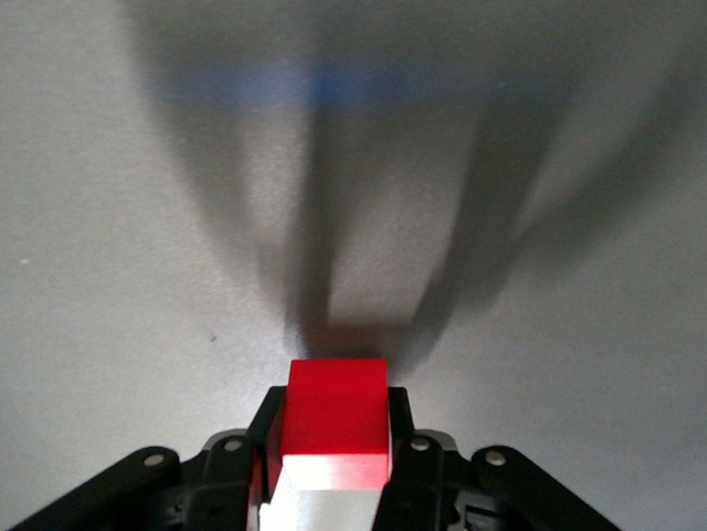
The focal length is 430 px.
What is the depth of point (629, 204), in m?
0.12
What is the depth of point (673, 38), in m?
0.09
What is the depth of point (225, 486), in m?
0.09
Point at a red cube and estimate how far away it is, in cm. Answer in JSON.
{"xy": [335, 443], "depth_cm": 12.9}
